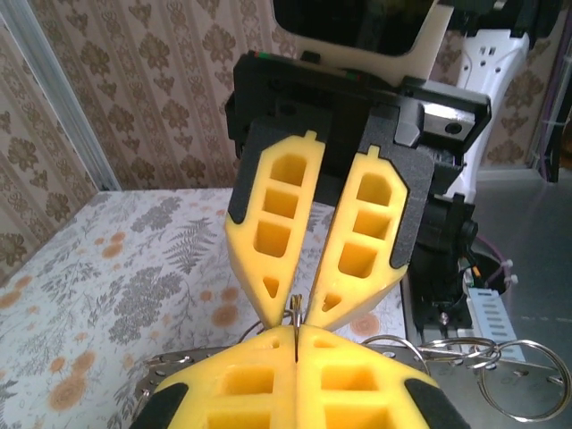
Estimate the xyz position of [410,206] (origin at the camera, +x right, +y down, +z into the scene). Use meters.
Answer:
(0.039, -0.003, 0.112)

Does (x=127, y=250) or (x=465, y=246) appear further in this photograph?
(x=127, y=250)

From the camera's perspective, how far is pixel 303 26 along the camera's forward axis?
0.362ft

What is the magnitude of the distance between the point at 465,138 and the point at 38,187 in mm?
873

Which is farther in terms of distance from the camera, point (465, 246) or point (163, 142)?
point (163, 142)

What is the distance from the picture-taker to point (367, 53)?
121mm

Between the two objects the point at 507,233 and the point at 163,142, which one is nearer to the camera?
the point at 507,233

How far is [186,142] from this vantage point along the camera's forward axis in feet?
2.710

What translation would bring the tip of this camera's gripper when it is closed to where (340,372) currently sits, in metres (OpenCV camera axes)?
(0.009, -0.002, -0.023)

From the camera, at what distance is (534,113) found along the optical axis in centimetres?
65.9

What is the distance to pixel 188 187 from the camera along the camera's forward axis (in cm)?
91.1

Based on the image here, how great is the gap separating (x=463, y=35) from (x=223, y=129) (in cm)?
52.1

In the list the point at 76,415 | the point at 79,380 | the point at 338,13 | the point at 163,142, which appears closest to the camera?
the point at 338,13

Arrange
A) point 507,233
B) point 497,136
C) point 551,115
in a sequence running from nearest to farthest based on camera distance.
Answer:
point 507,233
point 551,115
point 497,136

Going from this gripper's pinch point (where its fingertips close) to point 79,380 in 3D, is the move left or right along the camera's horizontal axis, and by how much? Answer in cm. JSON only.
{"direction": "left", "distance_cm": 28.3}

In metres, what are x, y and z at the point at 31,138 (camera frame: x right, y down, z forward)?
(-0.551, -0.163, 0.738)

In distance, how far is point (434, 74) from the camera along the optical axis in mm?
614

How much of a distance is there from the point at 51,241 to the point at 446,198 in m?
0.763

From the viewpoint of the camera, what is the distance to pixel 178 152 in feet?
2.779

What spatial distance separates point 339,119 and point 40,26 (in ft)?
2.820

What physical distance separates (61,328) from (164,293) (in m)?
0.163

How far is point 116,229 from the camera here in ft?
2.408

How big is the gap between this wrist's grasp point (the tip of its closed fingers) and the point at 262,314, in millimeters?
18

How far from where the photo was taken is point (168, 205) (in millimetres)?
782

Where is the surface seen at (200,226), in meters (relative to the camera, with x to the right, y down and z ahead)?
(-0.178, 0.023, 0.700)

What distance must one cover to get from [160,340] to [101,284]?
0.188m

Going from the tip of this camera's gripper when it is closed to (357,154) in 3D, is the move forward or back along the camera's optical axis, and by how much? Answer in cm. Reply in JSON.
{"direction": "forward", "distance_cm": 2.2}
